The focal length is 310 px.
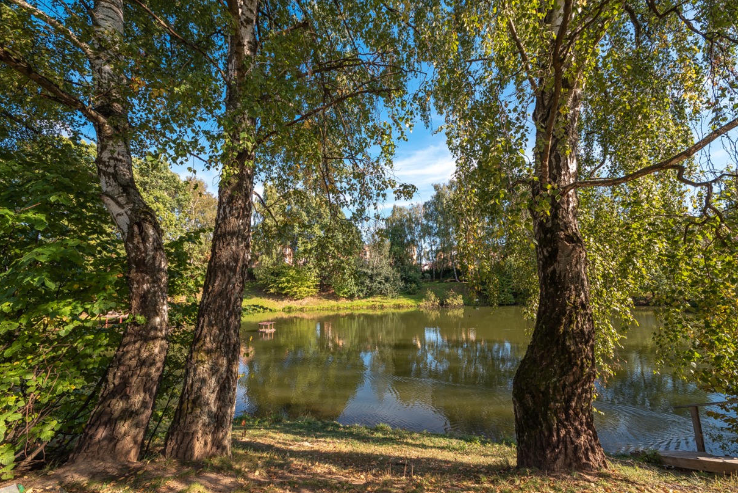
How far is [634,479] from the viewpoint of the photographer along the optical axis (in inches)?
132

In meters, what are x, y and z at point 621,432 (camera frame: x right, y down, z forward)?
(6.35, 4.68, 7.53)

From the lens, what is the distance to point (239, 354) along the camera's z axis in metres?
3.83

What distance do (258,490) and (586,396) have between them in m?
3.88

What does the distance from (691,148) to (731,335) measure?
4.05 metres

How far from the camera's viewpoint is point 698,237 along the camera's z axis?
3.60 metres

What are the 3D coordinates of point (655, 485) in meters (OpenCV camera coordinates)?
(3.16, 2.63, 3.28)

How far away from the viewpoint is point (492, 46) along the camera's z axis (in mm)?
4300

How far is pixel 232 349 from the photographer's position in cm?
372

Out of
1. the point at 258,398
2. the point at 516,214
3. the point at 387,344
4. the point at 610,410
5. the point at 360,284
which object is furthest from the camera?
the point at 360,284

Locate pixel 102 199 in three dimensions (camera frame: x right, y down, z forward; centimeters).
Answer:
(-304, -53, 355)

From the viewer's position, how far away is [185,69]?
4.69 meters

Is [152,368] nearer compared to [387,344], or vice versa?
[152,368]

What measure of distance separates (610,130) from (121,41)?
7908 mm

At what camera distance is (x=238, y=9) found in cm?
379

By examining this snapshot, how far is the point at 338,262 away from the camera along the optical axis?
5.95 metres

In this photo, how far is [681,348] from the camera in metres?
12.9

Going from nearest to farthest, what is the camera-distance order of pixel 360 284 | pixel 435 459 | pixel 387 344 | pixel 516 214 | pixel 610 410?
pixel 516 214 < pixel 435 459 < pixel 610 410 < pixel 387 344 < pixel 360 284

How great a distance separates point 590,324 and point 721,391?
347 cm

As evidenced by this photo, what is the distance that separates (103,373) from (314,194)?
181 inches

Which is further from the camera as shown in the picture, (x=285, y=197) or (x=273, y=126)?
(x=285, y=197)

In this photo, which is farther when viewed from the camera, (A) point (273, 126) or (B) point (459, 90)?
(B) point (459, 90)

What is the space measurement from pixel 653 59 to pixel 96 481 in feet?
28.8
